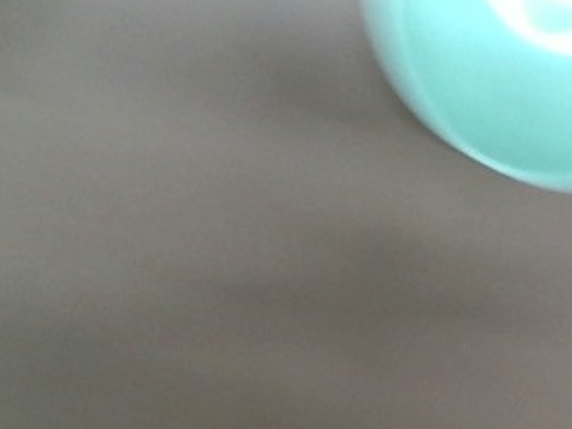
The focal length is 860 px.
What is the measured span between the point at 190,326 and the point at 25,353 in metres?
0.075

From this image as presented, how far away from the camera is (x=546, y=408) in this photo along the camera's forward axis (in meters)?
0.365

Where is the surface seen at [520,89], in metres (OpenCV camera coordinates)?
(0.088, -0.047, 0.312)

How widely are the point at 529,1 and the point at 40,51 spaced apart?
7.57 inches

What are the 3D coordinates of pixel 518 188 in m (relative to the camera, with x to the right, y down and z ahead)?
(0.095, -0.011, 0.340)

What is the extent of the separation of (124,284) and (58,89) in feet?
0.281

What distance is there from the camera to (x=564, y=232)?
342 millimetres

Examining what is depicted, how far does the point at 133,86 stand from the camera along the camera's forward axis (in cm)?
35.1

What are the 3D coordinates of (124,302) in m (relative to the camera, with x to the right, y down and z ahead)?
(-0.068, 0.038, 0.378)

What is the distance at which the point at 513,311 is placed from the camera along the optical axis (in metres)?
0.355

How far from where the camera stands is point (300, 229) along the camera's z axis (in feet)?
1.174

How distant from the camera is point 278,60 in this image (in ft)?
1.115

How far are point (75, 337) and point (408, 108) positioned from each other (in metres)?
0.176

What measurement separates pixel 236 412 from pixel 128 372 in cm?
5.0

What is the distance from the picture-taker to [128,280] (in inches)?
14.75

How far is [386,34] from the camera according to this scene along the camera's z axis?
0.330 m

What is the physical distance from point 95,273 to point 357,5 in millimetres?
158

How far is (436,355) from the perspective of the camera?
36.5 cm
